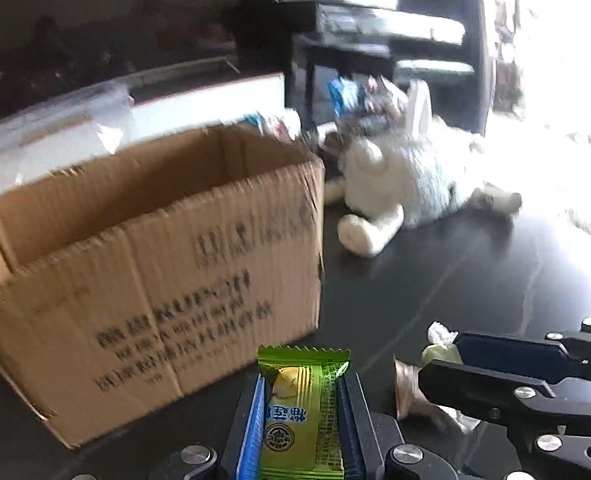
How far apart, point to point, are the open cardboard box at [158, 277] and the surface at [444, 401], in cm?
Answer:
They're about 15.6 centimetres apart.
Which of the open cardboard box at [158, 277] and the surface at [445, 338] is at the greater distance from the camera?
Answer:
I'd go with the open cardboard box at [158, 277].
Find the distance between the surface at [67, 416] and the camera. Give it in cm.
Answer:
19.3 centimetres or so.
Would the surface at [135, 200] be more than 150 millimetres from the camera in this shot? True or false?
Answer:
True.
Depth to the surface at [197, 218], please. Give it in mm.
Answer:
The surface at [197, 218] sits about 194 millimetres away.
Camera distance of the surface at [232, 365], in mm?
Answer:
About 270 millimetres.
